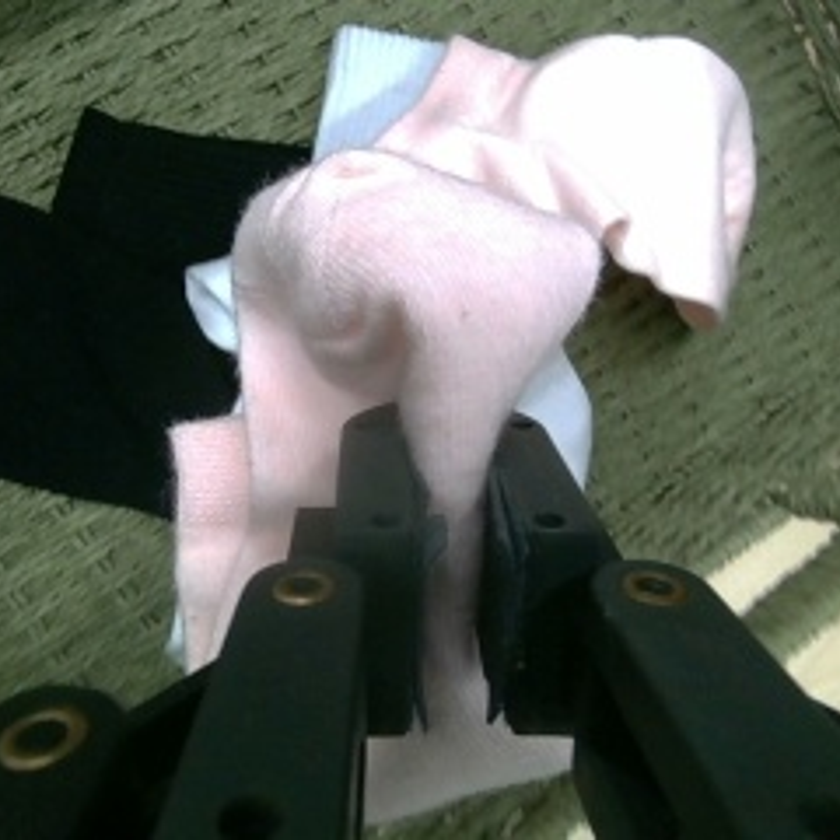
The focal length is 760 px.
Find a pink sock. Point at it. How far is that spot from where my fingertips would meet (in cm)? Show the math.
Where the fingertips would meet: pixel (429, 470), depth ≈ 11.4 cm
Pink sock: pixel (596, 131), depth ≈ 22.5 cm
Ahead = object depth - fingertip depth = 22.5 - 11.4 = 11.1 cm
Right of the fingertips ≈ 5.9 cm
Down from the fingertips ≈ -9.3 cm
Straight-line distance = √(ahead² + right² + down²) = √(11.1² + 5.9² + (-9.3)²) = 15.6 cm
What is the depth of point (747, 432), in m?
0.280
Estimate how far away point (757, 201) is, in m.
0.286
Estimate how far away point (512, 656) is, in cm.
8.2
